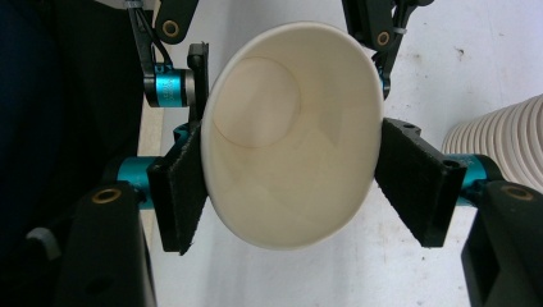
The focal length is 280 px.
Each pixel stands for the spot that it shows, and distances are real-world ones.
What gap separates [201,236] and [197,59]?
0.412 ft

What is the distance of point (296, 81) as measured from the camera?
13.6 cm

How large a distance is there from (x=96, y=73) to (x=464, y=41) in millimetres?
372

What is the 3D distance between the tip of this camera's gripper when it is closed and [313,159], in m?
0.022

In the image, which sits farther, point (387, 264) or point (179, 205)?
point (387, 264)

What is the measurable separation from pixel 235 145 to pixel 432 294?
19.0 cm

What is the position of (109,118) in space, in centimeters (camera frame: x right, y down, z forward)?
(-17.7, -3.8, 30.4)

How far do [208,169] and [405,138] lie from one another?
0.063 m

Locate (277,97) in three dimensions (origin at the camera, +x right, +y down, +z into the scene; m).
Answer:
(0.003, -0.028, 0.143)

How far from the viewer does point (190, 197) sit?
8.1 centimetres

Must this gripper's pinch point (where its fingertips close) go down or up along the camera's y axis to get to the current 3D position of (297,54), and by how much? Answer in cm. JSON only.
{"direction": "up", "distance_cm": 4.6}

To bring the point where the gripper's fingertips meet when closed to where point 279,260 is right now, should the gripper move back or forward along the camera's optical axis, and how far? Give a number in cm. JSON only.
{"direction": "forward", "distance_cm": 7.9}

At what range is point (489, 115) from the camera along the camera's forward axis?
0.206 metres

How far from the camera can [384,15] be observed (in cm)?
11.5

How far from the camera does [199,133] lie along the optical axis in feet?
0.292

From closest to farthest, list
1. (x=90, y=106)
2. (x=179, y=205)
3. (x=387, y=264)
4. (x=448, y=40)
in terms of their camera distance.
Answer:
(x=179, y=205)
(x=387, y=264)
(x=448, y=40)
(x=90, y=106)

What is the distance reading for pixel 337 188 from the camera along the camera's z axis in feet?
0.366

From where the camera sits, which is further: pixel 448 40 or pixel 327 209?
pixel 448 40

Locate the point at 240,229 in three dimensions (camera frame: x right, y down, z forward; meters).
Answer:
(-0.010, 0.024, 0.088)

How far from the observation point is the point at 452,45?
26.2 cm

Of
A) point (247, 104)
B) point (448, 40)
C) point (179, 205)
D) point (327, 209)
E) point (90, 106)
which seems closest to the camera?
point (179, 205)

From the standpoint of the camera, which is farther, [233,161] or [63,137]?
[63,137]

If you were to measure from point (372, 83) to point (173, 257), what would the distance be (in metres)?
0.157

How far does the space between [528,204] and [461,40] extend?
0.265 metres

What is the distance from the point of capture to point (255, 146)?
0.501 feet

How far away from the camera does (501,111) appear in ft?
0.649

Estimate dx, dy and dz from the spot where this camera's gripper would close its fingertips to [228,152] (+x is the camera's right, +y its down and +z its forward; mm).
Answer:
(-28, -7, 15)
